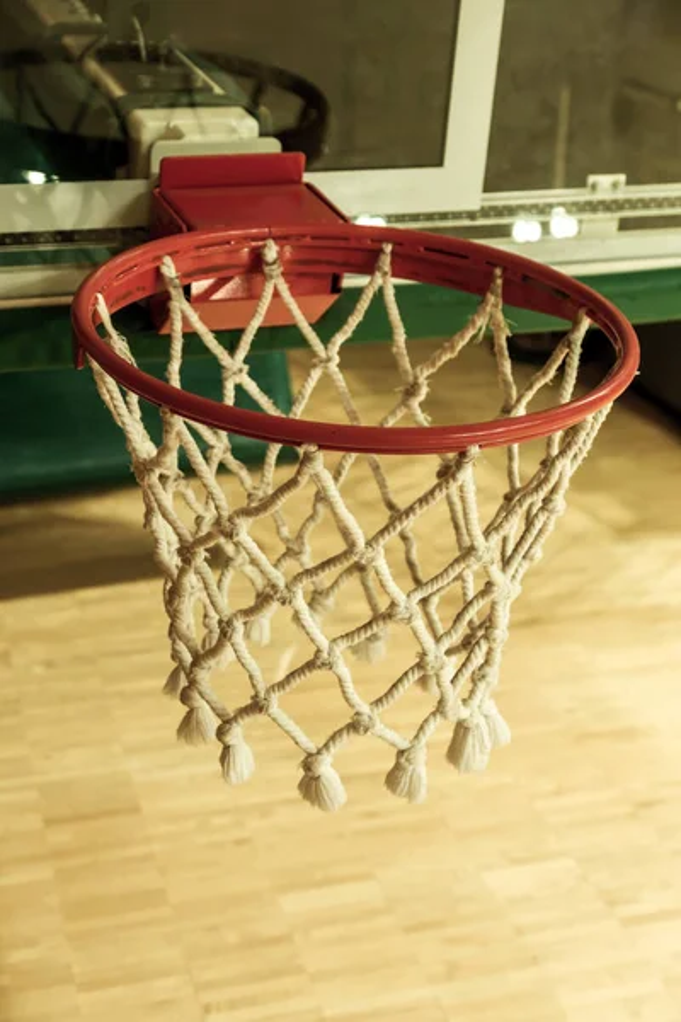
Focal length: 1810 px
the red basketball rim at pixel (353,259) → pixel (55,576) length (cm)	58
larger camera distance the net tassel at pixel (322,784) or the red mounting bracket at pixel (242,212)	red mounting bracket
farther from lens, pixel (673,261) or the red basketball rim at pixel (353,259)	pixel (673,261)
